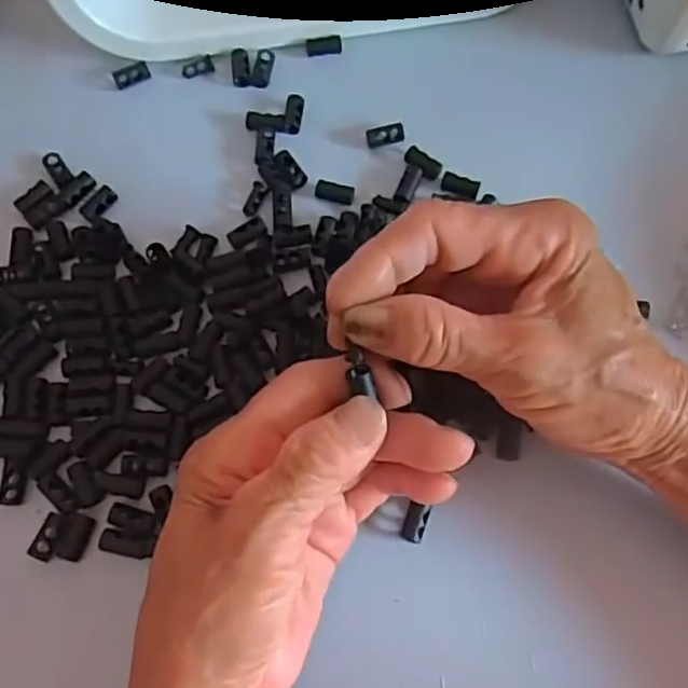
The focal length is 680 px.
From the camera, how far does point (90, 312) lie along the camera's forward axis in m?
0.30

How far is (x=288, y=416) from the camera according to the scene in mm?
224

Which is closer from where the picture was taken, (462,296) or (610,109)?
(462,296)

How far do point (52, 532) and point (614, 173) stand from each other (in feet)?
0.97

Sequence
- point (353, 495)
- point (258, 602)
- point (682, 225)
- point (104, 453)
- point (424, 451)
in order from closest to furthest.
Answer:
point (258, 602) → point (424, 451) → point (353, 495) → point (104, 453) → point (682, 225)

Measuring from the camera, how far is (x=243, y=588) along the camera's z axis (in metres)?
0.19

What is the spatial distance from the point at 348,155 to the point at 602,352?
174mm

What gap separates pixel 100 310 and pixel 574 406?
0.20 metres

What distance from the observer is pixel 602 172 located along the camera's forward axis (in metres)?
0.33

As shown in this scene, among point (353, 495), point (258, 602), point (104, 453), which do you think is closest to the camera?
point (258, 602)

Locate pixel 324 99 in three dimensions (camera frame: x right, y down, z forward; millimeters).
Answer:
(-10, -123, 340)

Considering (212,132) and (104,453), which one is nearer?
(104,453)

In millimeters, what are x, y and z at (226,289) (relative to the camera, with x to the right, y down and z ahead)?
(-52, -24, 302)

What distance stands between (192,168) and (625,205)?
0.683ft

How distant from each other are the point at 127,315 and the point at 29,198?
80 millimetres

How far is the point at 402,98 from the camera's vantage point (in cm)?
33.9

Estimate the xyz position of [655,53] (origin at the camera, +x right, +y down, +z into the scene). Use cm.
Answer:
(15.7, -14.6, 34.1)

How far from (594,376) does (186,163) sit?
22.2cm

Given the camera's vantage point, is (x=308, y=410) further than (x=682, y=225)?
No

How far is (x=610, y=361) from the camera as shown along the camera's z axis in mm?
204

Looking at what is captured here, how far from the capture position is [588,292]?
0.21 metres

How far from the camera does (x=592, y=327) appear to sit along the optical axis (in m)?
0.21

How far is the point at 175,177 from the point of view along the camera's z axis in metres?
0.33
